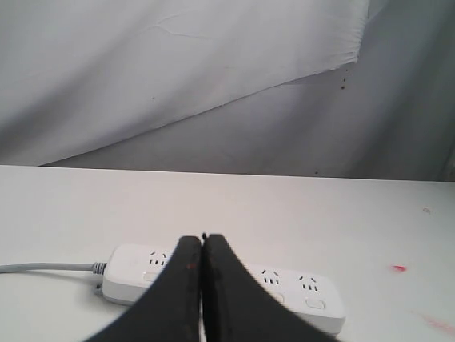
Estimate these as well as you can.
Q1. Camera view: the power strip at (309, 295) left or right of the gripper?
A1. right

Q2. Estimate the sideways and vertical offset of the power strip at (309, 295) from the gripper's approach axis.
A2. right: 11.3 cm / down: 18.7 cm

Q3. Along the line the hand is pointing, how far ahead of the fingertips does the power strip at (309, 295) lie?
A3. about 23.6 cm

